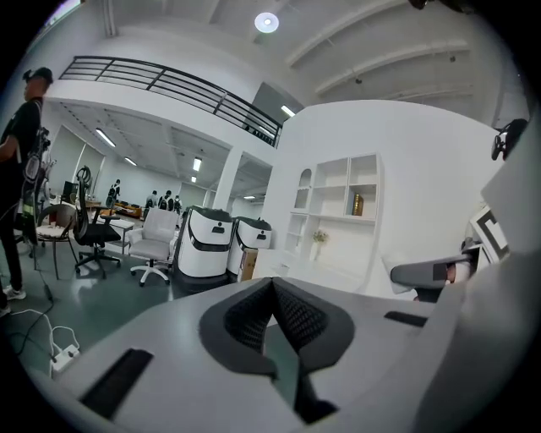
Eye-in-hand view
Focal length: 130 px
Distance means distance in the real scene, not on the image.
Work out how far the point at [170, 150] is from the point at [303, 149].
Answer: 138.8 in.
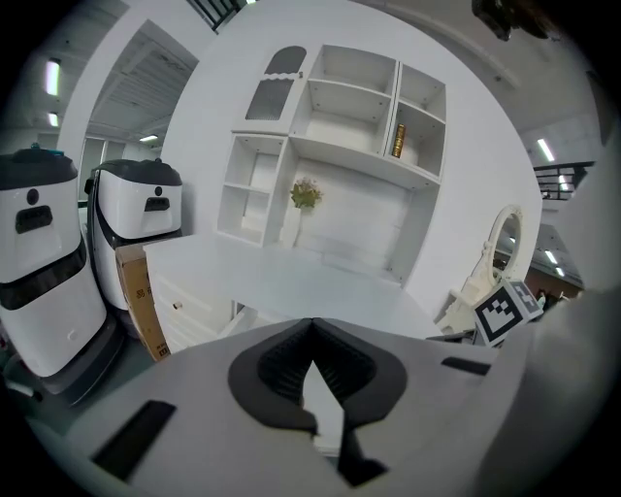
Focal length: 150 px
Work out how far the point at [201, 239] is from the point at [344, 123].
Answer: 37.7 in.
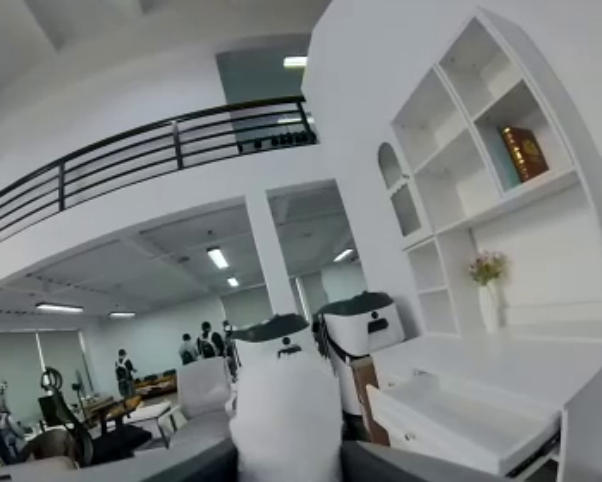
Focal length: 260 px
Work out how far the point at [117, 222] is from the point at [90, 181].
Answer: 31.6 in.
